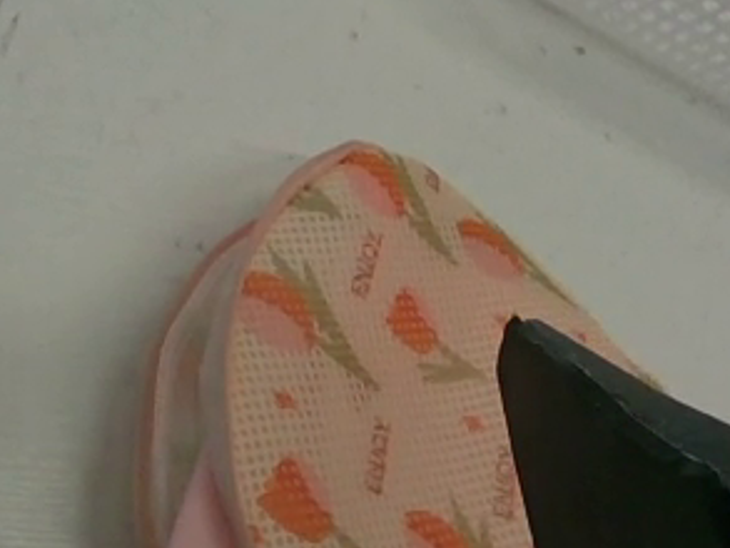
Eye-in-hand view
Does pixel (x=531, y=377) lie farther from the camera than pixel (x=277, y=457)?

No.

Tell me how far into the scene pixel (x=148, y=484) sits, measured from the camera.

0.257 meters.

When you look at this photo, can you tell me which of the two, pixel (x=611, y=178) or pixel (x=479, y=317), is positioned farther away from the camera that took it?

Pixel (x=611, y=178).

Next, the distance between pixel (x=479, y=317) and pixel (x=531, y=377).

0.183 meters.

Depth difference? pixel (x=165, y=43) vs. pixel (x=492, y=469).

0.049 meters.

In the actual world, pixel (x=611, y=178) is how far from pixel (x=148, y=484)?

0.271 meters.

